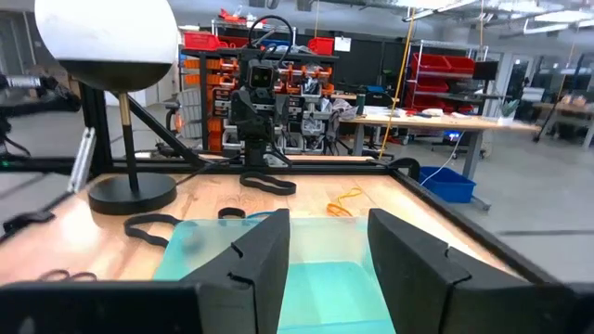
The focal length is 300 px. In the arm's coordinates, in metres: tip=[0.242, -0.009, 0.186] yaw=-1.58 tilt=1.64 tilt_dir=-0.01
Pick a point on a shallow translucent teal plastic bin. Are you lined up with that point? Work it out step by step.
Shallow translucent teal plastic bin: pixel (332, 300)
Spot straight below the gripper: below the image
Offset right in the image ≈ 0.042 m
Offset up in the image ≈ 0.196 m
Image right, in the arm's axes = (cos(yaw), sin(yaw)) = (cos(-1.58), sin(-1.58)) = (-0.009, -1.000)
Image up, in the arm's axes = (-sin(yaw), cos(yaw)) = (1.000, -0.009)
Move = offset right × image right + offset up × image up = 0.042 × (-0.009, -1.000) + 0.196 × (1.000, -0.009) = (0.196, -0.044) m
Goal = tip + move = (0.242, -0.009) + (0.196, -0.044) = (0.438, -0.053) m
Length of the move = √(0.196² + (-0.044)²) = 0.201 m
Lined up (within 0.02 m)? 0.201 ≥ 0.02, so no
